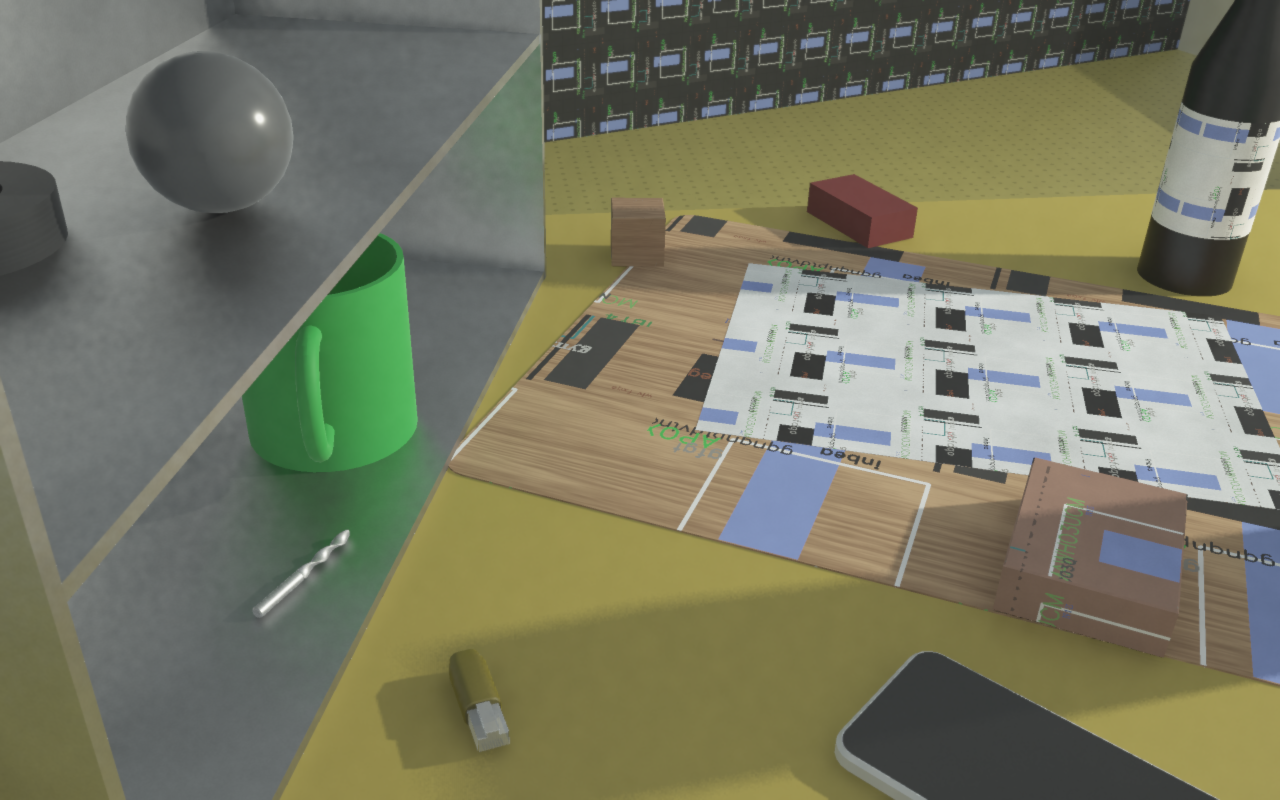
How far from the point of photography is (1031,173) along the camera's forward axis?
310.7cm

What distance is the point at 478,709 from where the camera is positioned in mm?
433

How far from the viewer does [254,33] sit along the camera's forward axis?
670mm

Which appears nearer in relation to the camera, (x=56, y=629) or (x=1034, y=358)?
(x=56, y=629)

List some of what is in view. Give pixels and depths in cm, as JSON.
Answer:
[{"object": "mug", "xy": [350, 375], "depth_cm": 54.6}, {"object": "block", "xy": [862, 210], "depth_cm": 81.6}]

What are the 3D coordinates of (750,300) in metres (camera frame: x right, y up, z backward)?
(0.069, 0.062, -0.745)

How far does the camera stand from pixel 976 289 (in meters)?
0.766

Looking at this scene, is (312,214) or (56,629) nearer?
(56,629)

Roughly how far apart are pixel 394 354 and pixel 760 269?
303 millimetres

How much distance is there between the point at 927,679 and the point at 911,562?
0.264 feet

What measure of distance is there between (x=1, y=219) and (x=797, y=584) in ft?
1.101

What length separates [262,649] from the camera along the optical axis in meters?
0.465

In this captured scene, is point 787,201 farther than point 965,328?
Yes

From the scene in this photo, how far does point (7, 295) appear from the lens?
0.390 meters

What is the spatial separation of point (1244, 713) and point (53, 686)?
41.4cm

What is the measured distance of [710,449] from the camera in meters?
0.601

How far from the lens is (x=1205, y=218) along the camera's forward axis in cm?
74.3

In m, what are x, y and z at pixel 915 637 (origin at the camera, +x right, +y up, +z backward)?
(0.113, -0.098, -0.489)
